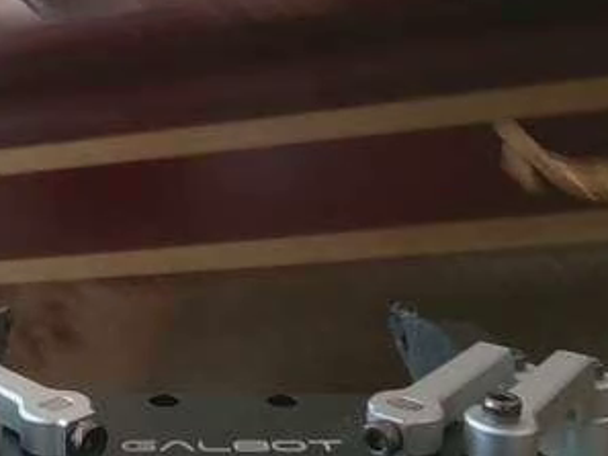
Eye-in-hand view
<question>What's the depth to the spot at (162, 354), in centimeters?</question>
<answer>That's 105.9 centimeters.</answer>
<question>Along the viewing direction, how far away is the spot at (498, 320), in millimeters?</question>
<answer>1055 millimeters, roughly.</answer>
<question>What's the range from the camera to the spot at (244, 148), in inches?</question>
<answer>It's 21.5 inches away.</answer>
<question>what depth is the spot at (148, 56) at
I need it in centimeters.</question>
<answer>The spot at (148, 56) sits about 50.5 centimeters away.</answer>
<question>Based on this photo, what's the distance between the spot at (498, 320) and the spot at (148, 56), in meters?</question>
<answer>~0.681 meters</answer>
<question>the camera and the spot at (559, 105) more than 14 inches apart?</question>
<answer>yes</answer>
